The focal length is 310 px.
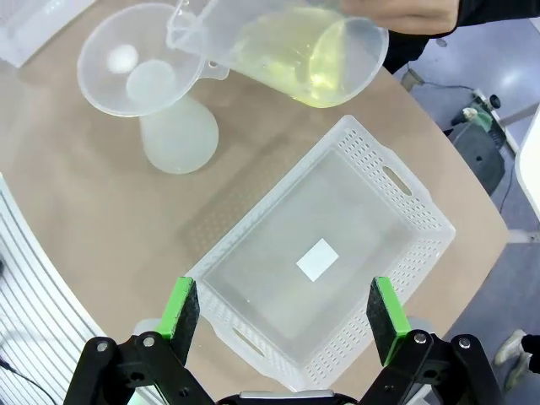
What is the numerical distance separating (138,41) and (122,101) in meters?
0.056

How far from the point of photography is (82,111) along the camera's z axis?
395 mm

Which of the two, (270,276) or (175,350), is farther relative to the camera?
(270,276)

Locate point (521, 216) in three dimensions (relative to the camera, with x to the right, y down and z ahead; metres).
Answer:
(1.535, 0.056, 1.418)

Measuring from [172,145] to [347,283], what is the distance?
11.70 inches

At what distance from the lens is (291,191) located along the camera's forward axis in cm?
41.5

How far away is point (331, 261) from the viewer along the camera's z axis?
16.11 inches

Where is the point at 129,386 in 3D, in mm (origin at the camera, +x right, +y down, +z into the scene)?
(-50, 62, 85)

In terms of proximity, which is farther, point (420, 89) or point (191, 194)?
point (420, 89)

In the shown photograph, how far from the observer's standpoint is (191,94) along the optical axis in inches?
16.34

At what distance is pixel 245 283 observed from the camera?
0.394m

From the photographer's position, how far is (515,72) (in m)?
1.621

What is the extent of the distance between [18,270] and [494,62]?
106.97 inches

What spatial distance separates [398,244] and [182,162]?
1.076ft

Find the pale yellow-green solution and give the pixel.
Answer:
[295, 63]

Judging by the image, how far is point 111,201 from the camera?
38.7 cm

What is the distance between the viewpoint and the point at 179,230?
0.392m

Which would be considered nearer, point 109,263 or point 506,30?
point 109,263
